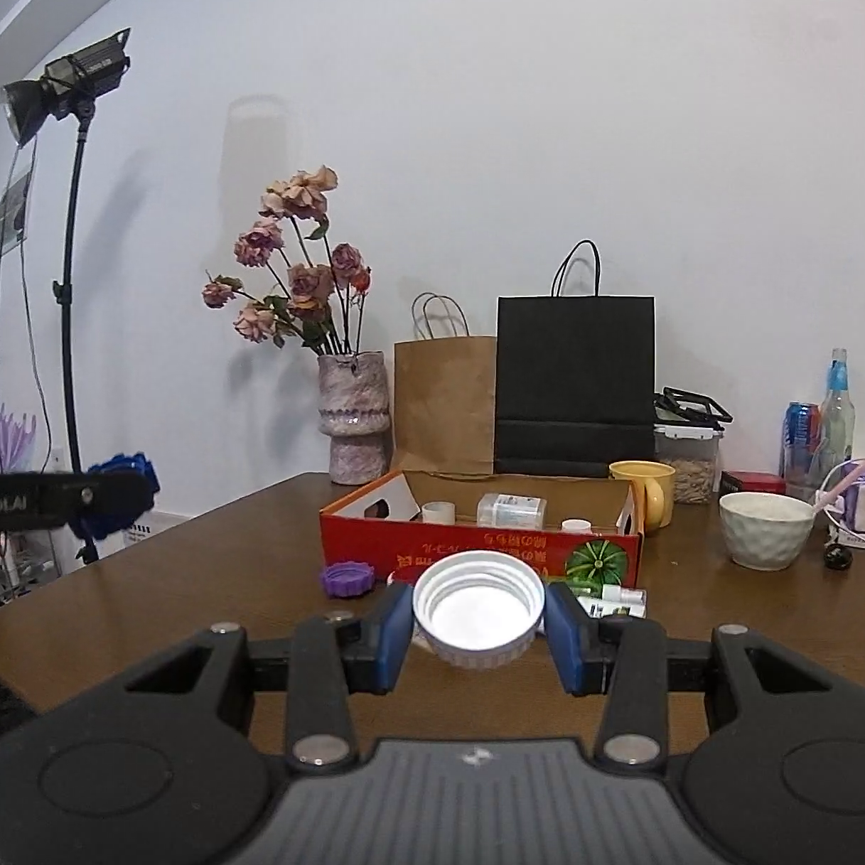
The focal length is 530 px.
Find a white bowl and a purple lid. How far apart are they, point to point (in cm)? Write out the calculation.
White bowl: at (767, 529), depth ≈ 51.0 cm
Purple lid: at (345, 580), depth ≈ 50.2 cm
Gap in the image plane ≈ 44.7 cm
Depth gap = 51.0 - 50.2 = 0.8 cm
Total distance = sqrt(gap in the image plane^2 + depth gap^2) = sqrt(44.7^2 + 0.8^2) = 44.7 cm
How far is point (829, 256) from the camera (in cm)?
74.0
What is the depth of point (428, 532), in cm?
51.8
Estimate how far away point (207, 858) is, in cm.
3.4
